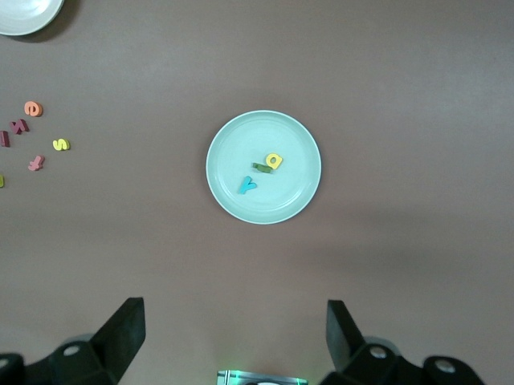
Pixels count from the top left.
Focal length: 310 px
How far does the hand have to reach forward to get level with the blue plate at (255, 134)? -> 39.5 centimeters
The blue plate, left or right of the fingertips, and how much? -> 0.9 centimeters right
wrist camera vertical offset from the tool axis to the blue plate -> 11.9 centimeters up
